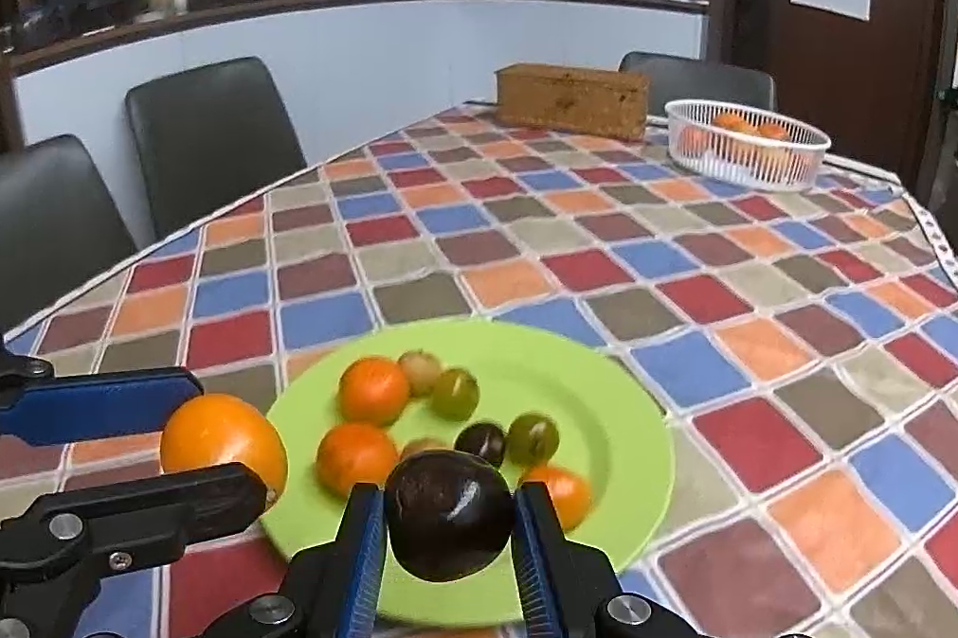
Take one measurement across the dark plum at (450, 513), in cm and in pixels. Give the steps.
Real span ≈ 2.8 cm
Edge pixels: (439, 448), (461, 578)
Apparent span = √((461 − 439)² + (578 − 448)²) = 132 px
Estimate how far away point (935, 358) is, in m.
0.369
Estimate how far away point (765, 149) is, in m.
0.671
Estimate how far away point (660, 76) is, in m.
1.123
